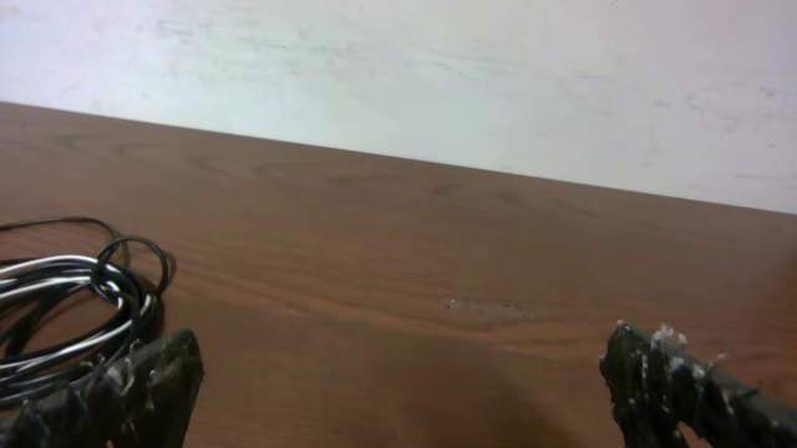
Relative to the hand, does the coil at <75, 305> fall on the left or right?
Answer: For the coil at <75, 305>, it's left.
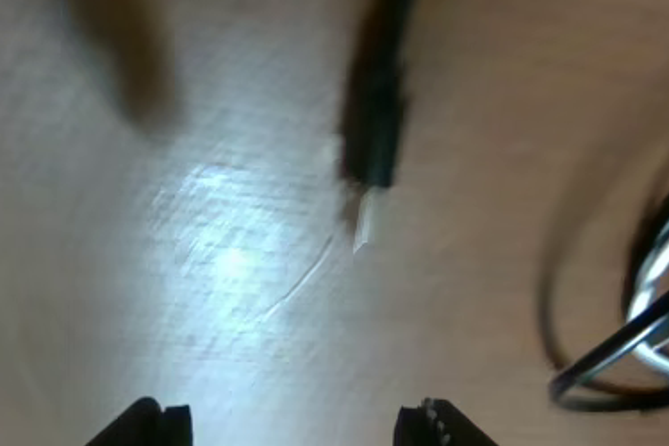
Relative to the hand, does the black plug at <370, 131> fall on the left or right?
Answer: For the black plug at <370, 131>, it's right.
